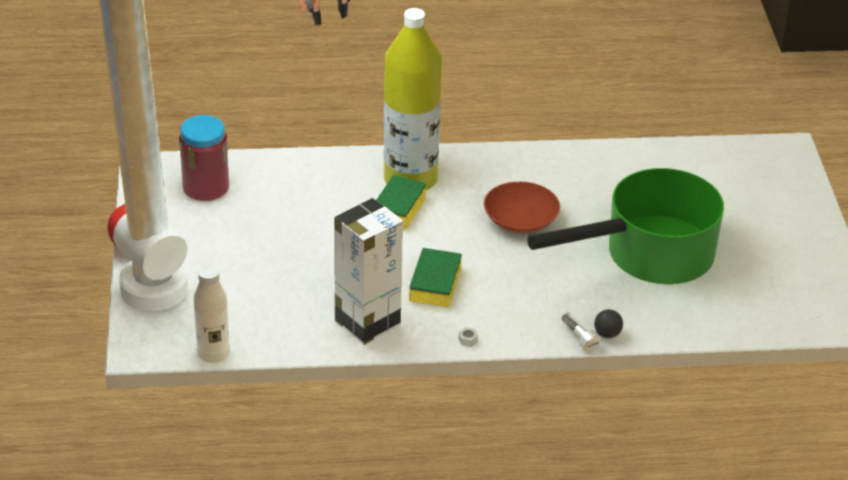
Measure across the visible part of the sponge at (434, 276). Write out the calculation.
Physical size ~ 6.3 cm
Opposite edges: (414, 273), (456, 280)
Size in pixels = sqrt((456 - 414)**2 + (280 - 273)**2) = 43 px
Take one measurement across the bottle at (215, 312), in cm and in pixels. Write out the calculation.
Physical size ~ 4.6 cm
Opposite edges: (194, 314), (227, 312)
Size in pixels = sqrt((227 - 194)**2 + (314 - 312)**2) = 33 px
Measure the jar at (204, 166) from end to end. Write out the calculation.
Physical size ~ 13.5 cm
Opposite edges: (201, 115), (206, 200)
Size in pixels = sqrt((206 - 201)**2 + (200 - 115)**2) = 85 px
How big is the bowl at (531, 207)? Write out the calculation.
Physical size ~ 11.8 cm
Opposite edges: (484, 207), (559, 207)
Size in pixels = 559 - 484 = 75 px
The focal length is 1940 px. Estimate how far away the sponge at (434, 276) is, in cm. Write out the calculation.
Depth = focal length * physical size / size in pixels = 1940 * 6.3 / 43 = 284.2 cm
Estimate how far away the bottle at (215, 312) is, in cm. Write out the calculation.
Depth = focal length * physical size / size in pixels = 1940 * 4.6 / 33 = 270.4 cm
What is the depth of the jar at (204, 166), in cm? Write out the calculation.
Depth = focal length * physical size / size in pixels = 1940 * 13.5 / 85 = 308.1 cm
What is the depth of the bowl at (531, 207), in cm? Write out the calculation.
Depth = focal length * physical size / size in pixels = 1940 * 11.8 / 75 = 305.2 cm
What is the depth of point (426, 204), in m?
3.084
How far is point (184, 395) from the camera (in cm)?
400.6
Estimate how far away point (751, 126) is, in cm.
478.4
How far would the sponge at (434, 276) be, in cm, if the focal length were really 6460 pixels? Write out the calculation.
Depth = focal length * physical size / size in pixels = 6460 * 6.3 / 43 = 946.5 cm
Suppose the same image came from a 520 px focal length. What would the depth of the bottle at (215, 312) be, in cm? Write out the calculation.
Depth = focal length * physical size / size in pixels = 520 * 4.6 / 33 = 72.5 cm
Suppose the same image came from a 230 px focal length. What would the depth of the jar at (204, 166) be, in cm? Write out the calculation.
Depth = focal length * physical size / size in pixels = 230 * 13.5 / 85 = 36.5 cm
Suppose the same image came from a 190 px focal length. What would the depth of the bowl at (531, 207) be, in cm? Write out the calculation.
Depth = focal length * physical size / size in pixels = 190 * 11.8 / 75 = 29.9 cm
